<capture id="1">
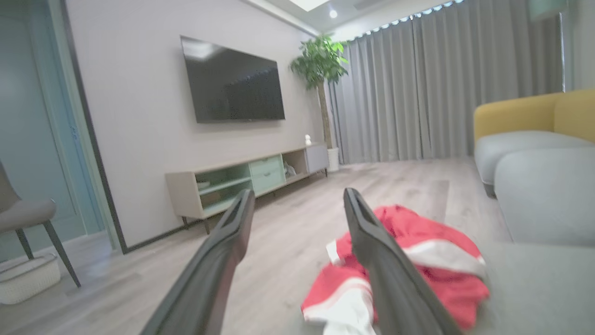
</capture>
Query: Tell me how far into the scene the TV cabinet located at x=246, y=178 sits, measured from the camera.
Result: About 2.06 metres.
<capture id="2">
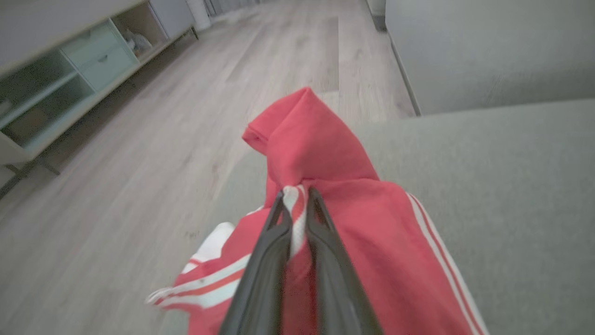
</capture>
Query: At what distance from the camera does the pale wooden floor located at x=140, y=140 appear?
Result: About 1.24 metres.
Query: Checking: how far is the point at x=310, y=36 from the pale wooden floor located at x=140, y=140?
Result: About 1.35 metres.
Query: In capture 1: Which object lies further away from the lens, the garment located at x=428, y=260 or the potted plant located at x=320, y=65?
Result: The potted plant.
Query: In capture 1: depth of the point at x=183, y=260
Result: About 1.38 metres.
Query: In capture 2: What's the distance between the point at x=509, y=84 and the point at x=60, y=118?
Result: About 1.98 metres.
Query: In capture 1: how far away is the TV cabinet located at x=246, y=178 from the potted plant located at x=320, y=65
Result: About 2.02 metres.
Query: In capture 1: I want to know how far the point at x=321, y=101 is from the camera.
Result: About 3.40 metres.
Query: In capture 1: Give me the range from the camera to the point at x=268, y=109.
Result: About 2.63 metres.
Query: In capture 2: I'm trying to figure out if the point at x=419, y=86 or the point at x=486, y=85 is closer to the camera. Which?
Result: The point at x=486, y=85.
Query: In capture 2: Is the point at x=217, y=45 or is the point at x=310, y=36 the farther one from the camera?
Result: The point at x=217, y=45.
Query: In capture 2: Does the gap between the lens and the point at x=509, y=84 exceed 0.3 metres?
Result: Yes.
